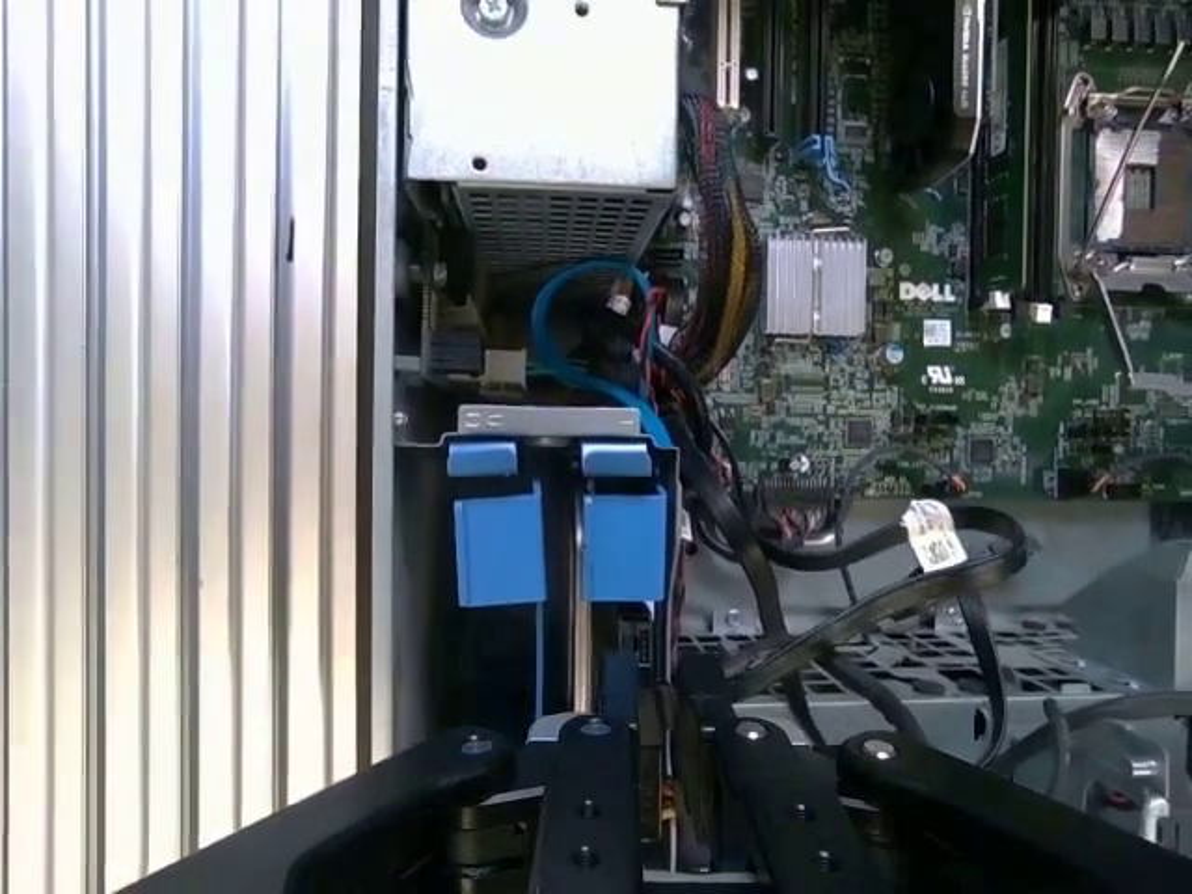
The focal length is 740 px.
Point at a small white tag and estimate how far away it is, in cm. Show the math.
Pixel: (937, 542)
Edge pixels: (909, 543), (952, 525)
Size in pixels = sqrt((952 - 909)**2 + (543 - 525)**2) = 47 px
True size ~ 1.3 cm
Distance from the camera = focal length * true size / size in pixels = 740 * 1.3 / 47 = 20.5 cm
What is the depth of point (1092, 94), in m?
0.326
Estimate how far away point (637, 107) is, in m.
0.169
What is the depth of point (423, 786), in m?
0.097
